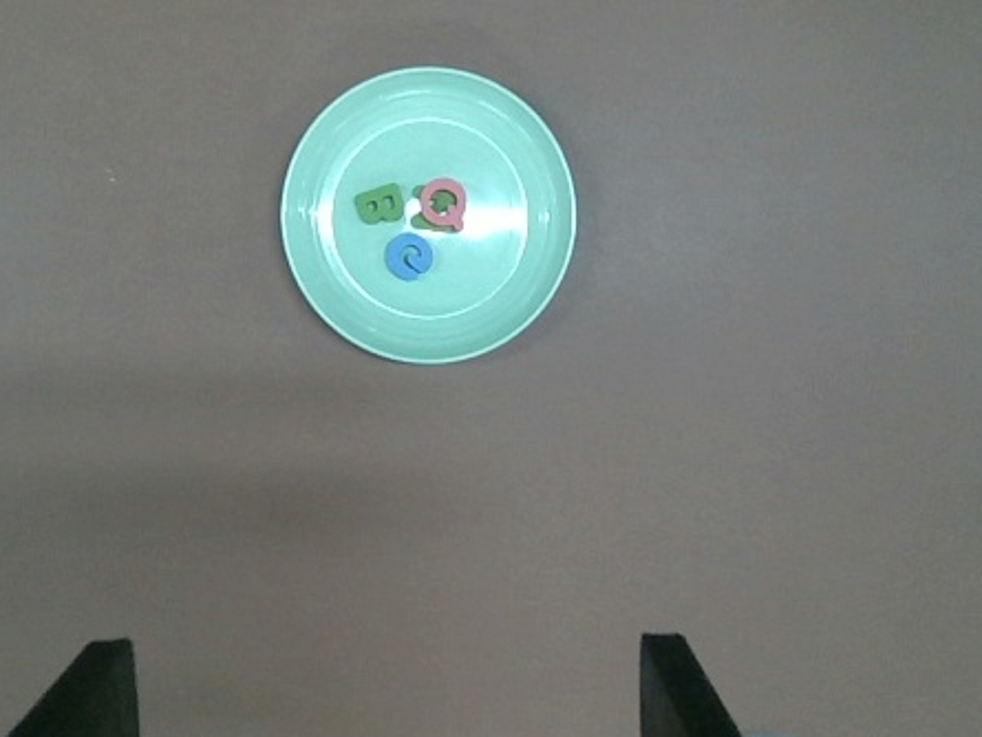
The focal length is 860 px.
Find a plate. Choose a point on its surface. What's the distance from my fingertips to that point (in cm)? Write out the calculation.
Where the fingertips would meet: at (388, 649), depth ≈ 16.4 cm
Plate: at (427, 190), depth ≈ 59.0 cm
Forward = object depth - fingertip depth = 59.0 - 16.4 = 42.6 cm
Right of the fingertips ≈ -0.1 cm
Down from the fingertips ≈ -16.2 cm
Straight-line distance = sqrt(forward^2 + right^2 + down^2) = sqrt(42.6^2 + (-0.1)^2 + (-16.2)^2) = 45.6 cm
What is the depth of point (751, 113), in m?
0.598
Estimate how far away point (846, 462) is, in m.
0.615
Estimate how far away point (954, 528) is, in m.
0.620
